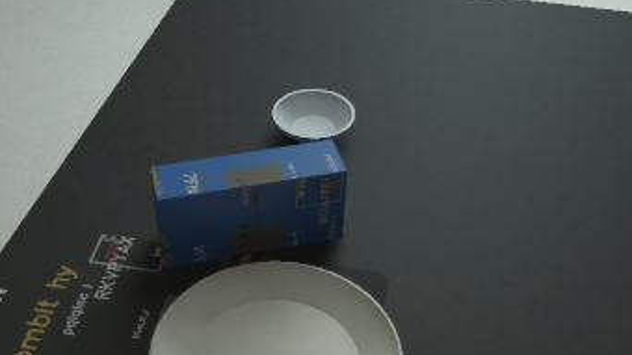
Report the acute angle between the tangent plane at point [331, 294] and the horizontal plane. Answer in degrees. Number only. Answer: 24
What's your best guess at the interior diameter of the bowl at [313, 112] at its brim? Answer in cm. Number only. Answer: 8.1
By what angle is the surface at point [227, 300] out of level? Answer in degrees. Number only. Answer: 20
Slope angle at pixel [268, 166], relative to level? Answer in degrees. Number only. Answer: 0
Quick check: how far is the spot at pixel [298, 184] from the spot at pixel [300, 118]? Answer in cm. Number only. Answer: 20.6
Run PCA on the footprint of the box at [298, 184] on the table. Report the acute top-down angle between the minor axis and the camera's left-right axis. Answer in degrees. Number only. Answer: 73
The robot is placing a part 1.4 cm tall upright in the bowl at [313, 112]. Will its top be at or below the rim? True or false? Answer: True
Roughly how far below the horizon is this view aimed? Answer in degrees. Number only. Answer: 40
